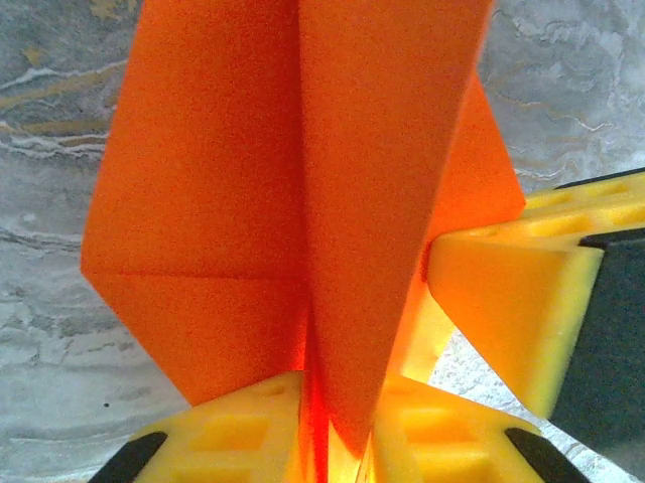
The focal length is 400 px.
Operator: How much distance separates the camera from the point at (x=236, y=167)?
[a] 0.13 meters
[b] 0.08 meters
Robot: b
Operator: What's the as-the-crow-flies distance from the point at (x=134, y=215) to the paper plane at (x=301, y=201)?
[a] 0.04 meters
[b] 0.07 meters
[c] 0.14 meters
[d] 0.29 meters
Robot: a
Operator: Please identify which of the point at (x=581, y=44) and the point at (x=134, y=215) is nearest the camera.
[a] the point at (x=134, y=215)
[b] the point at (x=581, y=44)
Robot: a
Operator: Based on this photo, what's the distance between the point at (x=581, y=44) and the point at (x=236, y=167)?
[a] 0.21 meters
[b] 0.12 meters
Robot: b
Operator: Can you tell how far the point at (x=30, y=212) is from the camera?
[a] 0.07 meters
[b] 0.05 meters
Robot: a
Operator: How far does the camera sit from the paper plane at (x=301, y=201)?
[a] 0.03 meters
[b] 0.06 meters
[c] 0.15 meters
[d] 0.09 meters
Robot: d
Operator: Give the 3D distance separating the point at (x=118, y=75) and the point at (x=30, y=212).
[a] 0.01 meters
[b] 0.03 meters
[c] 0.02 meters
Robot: b
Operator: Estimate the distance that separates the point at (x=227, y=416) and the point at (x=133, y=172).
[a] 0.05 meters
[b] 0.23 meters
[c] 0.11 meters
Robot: a
